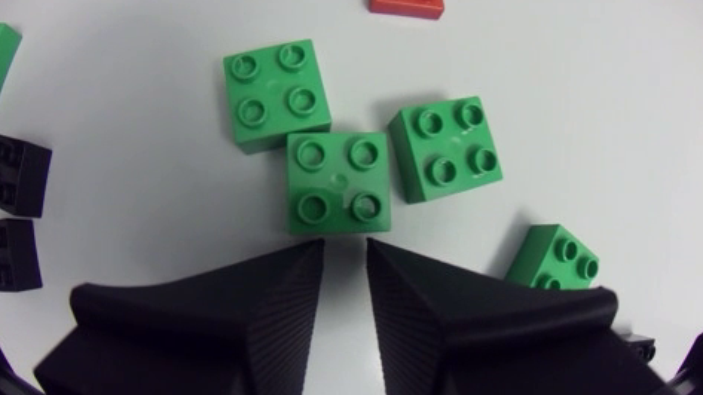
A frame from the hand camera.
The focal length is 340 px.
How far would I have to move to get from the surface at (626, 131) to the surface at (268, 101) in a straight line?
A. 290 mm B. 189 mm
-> B. 189 mm
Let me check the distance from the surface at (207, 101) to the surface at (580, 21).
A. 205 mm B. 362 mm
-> A. 205 mm
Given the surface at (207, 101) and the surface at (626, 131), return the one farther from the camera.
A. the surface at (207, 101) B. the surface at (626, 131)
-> B. the surface at (626, 131)
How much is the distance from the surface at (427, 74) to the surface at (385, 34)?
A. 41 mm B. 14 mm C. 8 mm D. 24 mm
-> D. 24 mm
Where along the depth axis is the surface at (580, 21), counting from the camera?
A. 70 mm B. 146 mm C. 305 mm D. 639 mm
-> B. 146 mm
